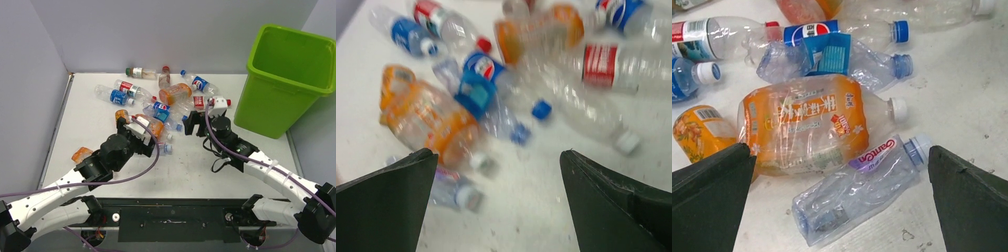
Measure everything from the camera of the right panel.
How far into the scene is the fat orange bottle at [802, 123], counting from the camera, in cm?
about 34.4 cm
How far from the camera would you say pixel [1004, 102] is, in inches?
about 14.8 in
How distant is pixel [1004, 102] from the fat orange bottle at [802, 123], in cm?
about 25.7 cm
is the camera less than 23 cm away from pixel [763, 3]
no
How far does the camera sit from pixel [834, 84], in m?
about 0.346 m
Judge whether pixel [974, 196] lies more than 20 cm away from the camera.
no
